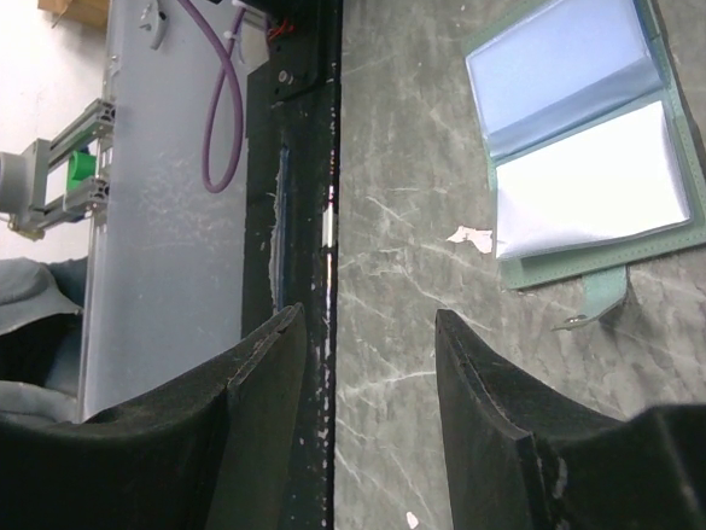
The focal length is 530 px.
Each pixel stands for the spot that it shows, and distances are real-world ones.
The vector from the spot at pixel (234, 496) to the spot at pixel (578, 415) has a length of 2.1 inches.
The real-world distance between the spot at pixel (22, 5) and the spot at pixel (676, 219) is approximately 117.5 inches.
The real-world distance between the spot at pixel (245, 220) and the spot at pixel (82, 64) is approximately 99.5 inches.
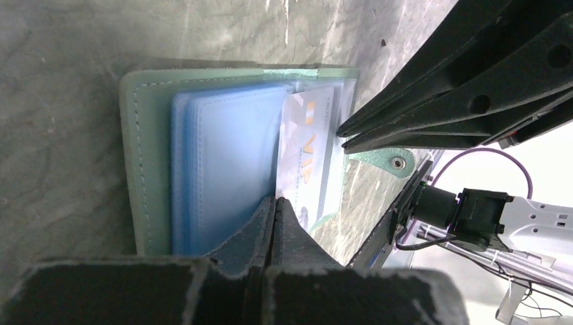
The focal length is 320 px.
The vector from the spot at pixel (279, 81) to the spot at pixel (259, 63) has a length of 0.5 inches.
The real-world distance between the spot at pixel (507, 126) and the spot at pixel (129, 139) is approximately 6.5 inches.
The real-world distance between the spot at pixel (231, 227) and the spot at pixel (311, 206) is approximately 2.9 inches.
